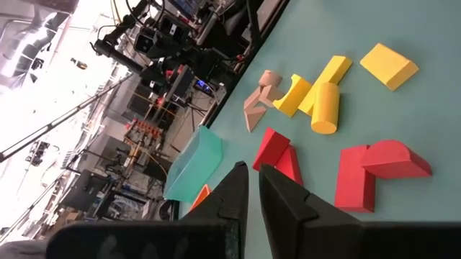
Sliding the yellow block at [392, 68] straight sideways out of the frame, which way is the longer trip, right or left?
a. left
b. right
a
Which direction, right or left, do you sweep the yellow block at [392, 68] to get it farther from the gripper, as the camera sees it?
a. right
b. left
a
After exchanging the two side halves of this picture, would the left half contain the red block at [354, 196]?
a. yes
b. no
a
